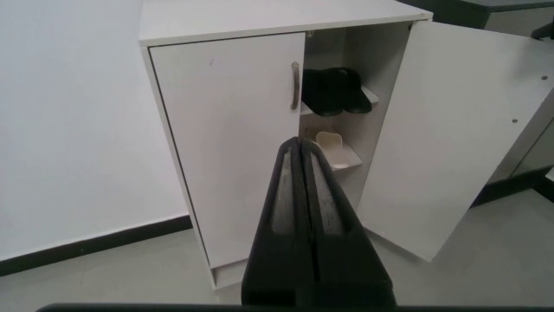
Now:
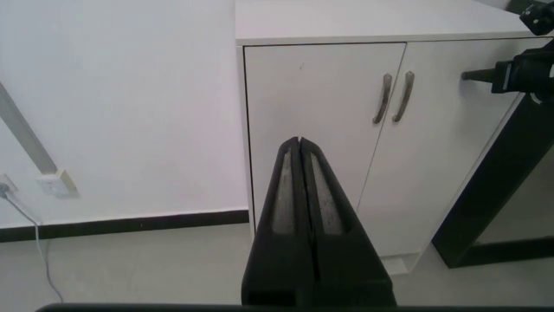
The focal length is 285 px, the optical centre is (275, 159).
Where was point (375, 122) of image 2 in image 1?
[292, 108]
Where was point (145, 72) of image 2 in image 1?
[58, 85]
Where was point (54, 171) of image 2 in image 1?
out of view
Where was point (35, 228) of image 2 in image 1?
out of view
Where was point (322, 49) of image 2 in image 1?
[227, 44]
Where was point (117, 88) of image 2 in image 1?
[27, 105]
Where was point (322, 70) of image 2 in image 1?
[232, 64]
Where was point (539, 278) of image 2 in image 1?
[462, 230]
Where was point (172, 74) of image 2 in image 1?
[89, 84]
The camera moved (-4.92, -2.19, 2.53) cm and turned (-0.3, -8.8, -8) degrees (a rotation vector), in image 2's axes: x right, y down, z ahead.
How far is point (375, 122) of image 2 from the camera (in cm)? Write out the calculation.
Match in image 1: (292, 108)
Lens distortion: small
Without the rotation = (292, 108) rotated by (0.3, 8.8, 8) degrees = (344, 111)
Shift in x = 344 - 375 = -31 px
Pixels from centre = 344 - 275 = 69 px
Depth = (focal length · move right - pixels from centre · move ahead) / shift = (285 · (-4.92) - 69 · 2.53) / (-31) = (-1402.2 - 174.57) / (-31) = -1576.77 / (-31) = 50.9 cm
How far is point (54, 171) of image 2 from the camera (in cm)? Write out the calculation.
Match in image 1: out of view, so can't triangulate
Estimated depth ≈ 82.7 cm
